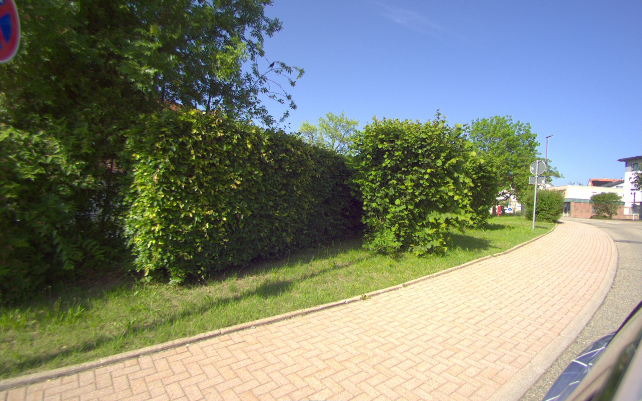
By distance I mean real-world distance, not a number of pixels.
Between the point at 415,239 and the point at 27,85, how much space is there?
706 centimetres

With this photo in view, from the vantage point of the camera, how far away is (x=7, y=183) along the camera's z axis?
4.30 m

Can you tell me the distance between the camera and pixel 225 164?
4.91m

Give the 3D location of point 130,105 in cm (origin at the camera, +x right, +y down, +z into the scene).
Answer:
(-280, -132, 501)

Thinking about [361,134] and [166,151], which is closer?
[166,151]

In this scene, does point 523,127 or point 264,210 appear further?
point 523,127

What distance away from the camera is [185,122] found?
4.45 m

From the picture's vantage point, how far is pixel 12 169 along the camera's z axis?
386cm

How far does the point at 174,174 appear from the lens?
4.34 metres

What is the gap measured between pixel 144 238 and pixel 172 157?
1099 mm

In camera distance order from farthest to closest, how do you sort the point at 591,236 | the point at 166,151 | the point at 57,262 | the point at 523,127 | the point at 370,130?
the point at 523,127 → the point at 591,236 → the point at 370,130 → the point at 57,262 → the point at 166,151

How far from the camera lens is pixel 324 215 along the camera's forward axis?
8.42 meters

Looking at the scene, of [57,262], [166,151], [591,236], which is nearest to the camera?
[166,151]

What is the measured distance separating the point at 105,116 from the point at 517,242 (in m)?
10.7

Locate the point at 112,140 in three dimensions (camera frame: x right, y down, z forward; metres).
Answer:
(-2.96, -0.79, 4.81)

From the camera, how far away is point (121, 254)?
16.8 feet

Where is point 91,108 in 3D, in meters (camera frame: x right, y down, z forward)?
(-3.16, -1.20, 4.67)

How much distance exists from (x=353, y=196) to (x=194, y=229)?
5.10m

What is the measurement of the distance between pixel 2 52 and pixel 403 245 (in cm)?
698

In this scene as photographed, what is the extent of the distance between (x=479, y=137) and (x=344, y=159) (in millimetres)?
35085

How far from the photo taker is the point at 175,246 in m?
4.43

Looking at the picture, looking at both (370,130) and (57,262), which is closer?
(57,262)

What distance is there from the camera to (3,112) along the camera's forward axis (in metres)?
4.13
